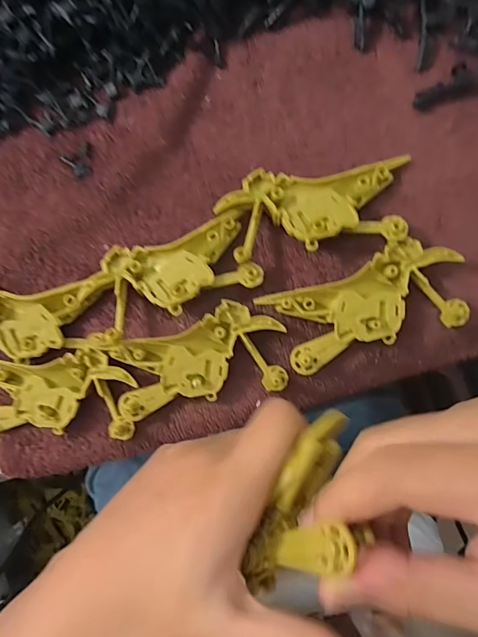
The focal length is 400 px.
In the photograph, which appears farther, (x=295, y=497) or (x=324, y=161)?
(x=324, y=161)

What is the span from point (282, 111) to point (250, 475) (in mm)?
199

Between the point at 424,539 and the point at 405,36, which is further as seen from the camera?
the point at 405,36

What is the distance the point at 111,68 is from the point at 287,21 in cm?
10.6

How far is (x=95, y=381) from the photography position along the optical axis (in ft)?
0.761

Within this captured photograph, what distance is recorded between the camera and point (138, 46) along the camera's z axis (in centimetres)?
22.7

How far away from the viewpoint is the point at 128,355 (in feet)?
0.742

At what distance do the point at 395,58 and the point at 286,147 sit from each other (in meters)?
0.078

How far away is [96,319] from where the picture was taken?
0.243 meters

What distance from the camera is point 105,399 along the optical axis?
9.23 inches

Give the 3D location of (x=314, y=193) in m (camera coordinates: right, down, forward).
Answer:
(0.042, -0.069, 0.222)

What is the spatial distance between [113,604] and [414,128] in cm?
26.8

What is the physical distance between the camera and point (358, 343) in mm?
223

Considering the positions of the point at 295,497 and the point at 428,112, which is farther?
the point at 428,112

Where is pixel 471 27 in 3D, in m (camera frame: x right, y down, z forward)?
(0.128, -0.159, 0.220)

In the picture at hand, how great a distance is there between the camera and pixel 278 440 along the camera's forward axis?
0.496ft

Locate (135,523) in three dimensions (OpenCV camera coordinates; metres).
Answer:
(-0.040, 0.080, 0.156)

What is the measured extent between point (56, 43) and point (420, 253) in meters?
0.234

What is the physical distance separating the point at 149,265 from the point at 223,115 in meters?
0.098

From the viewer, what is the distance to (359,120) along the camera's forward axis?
0.230 m

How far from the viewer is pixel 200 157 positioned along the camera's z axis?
0.770 ft
